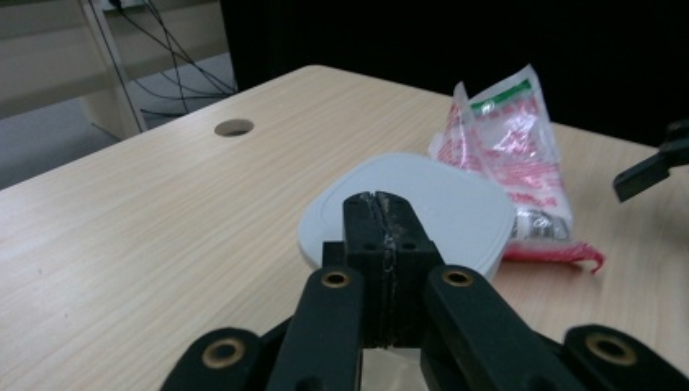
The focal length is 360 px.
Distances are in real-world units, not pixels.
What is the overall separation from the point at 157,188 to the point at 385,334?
331 millimetres

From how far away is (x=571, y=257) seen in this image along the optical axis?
9.84 inches

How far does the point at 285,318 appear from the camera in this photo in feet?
0.770

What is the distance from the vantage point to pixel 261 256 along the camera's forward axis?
0.279 meters

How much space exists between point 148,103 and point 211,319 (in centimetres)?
187.0

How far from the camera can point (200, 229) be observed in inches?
11.91

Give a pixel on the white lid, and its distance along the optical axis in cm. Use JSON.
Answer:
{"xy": [441, 210], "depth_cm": 14.1}

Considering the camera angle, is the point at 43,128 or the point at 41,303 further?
the point at 43,128

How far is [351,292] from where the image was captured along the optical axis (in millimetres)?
69

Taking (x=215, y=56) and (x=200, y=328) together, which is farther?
(x=215, y=56)

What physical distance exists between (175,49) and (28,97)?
0.573 metres

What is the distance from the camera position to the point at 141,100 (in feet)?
5.812

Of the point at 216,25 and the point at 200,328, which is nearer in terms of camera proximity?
the point at 200,328

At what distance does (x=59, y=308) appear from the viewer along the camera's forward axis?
240mm

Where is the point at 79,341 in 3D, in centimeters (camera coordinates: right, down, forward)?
(-16.6, 9.1, 22.1)

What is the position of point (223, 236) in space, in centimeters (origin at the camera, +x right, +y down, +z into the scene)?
(-10.1, 3.4, 29.5)

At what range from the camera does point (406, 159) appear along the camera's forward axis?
174mm

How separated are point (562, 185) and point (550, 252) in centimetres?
6.0
